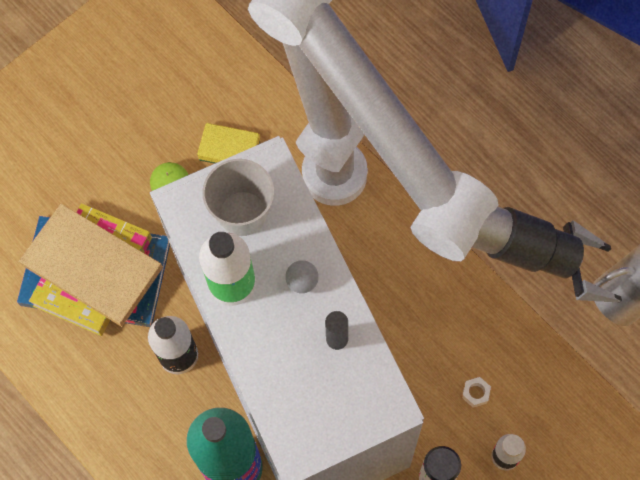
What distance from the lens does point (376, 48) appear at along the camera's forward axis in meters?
2.85

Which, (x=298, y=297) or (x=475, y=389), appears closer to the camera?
(x=298, y=297)

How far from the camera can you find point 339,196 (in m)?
2.04

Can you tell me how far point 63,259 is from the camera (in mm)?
1977

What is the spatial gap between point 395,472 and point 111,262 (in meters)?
0.54

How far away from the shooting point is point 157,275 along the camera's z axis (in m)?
1.99

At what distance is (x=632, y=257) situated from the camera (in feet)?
5.75

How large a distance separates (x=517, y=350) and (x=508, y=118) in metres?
0.91

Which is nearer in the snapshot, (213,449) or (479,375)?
(213,449)

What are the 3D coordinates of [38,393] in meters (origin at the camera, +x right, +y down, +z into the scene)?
(-0.434, 0.237, 1.983)

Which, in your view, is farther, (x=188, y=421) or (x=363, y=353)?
(x=188, y=421)

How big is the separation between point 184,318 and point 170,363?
11.4 cm

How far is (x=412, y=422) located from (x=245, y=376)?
21.9 centimetres

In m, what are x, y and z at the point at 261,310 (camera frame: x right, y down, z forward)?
(-0.076, 0.091, 1.663)

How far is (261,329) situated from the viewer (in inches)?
65.14

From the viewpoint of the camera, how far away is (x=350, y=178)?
2053 mm

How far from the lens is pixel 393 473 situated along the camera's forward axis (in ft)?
6.29
